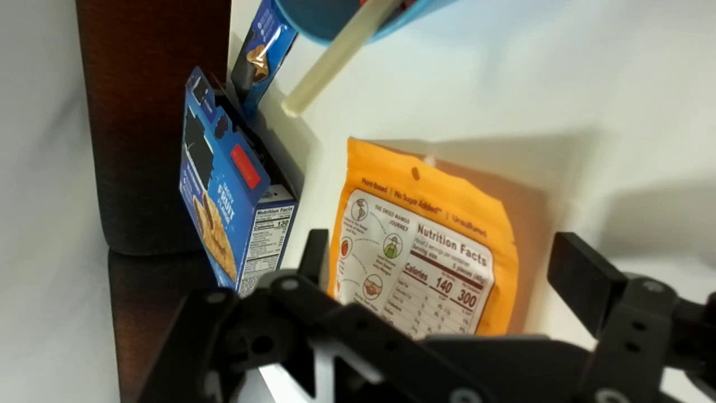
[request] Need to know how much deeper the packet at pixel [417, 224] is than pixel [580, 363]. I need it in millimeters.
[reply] 143 mm
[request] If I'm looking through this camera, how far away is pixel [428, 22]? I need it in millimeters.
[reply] 215 mm
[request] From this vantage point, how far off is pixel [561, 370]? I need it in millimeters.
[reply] 87 mm
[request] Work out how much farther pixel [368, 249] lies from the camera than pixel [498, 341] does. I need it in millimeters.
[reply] 164 mm
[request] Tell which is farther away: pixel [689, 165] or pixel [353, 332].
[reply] pixel [689, 165]
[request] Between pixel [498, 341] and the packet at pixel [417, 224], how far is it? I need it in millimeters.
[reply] 137 mm
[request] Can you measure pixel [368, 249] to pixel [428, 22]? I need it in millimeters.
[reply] 136 mm
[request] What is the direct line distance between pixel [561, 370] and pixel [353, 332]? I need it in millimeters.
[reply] 45 mm
